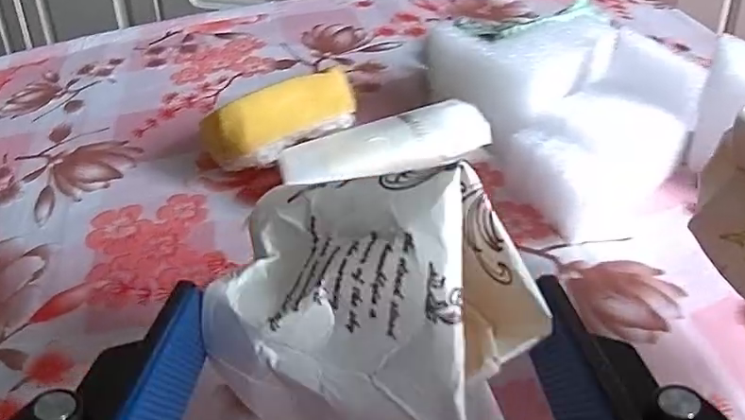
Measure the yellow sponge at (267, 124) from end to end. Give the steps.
Physical size ≈ 7.2 cm
Edge pixels: (207, 152), (350, 86)
Apparent size = √((350 - 207)² + (152 - 86)²) = 157 px
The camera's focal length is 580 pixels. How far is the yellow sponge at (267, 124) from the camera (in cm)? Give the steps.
Distance = focal length · physical size / apparent size = 580 · 7.2 / 157 = 26.6 cm
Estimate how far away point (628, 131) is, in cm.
23.7
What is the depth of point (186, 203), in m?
0.26
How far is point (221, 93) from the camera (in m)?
0.34
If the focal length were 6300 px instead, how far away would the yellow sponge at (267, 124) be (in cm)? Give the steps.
Distance = focal length · physical size / apparent size = 6300 · 7.2 / 157 = 288.9 cm
